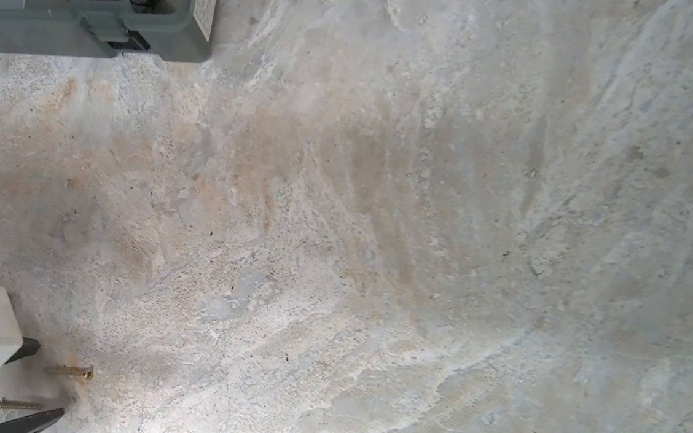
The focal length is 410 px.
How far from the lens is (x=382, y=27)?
10.37 inches

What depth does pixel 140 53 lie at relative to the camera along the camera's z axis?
0.268 meters

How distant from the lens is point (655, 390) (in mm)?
227

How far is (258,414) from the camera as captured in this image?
0.226 metres

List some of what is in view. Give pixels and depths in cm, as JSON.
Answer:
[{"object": "open grey-green case", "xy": [17, 32], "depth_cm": 23.7}, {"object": "screws", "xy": [17, 405], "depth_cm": 22.6}]

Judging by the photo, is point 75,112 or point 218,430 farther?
point 75,112

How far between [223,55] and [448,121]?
137mm

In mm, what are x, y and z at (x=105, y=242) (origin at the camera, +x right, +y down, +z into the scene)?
(-160, 14, 246)

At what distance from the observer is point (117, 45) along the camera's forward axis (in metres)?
0.247

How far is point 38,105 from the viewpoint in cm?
26.6

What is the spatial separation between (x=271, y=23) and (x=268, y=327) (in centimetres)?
17.1

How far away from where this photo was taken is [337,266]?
240 millimetres

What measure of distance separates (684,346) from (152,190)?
0.931ft

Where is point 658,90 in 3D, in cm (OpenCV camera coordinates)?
(13.6, -5.0, 25.2)

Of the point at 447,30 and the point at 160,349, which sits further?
the point at 447,30

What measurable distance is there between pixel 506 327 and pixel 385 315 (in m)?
0.058

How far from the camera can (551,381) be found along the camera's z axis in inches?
8.99
